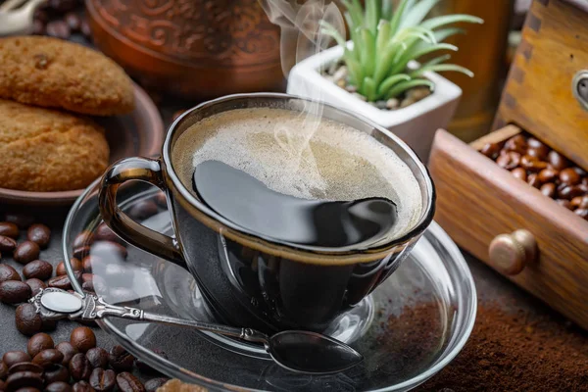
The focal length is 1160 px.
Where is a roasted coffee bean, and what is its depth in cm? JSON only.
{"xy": [109, 250], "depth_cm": 41.9}
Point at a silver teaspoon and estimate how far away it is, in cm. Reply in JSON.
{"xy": [276, 346], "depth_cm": 39.0}
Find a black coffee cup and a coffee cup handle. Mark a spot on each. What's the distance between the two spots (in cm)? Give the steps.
Black coffee cup: pixel (253, 258), depth ~ 36.5 cm
Coffee cup handle: pixel (123, 220), depth ~ 39.6 cm
Difference in the image plane ~ 4.7 cm
Depth difference = 39.6 - 36.5 = 3.1 cm
Straight-line distance = sqrt(difference in the image plane**2 + depth difference**2) = sqrt(4.7**2 + 3.1**2) = 5.6 cm
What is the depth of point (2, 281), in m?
0.429
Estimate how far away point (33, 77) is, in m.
0.474
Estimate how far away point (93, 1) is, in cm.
55.6
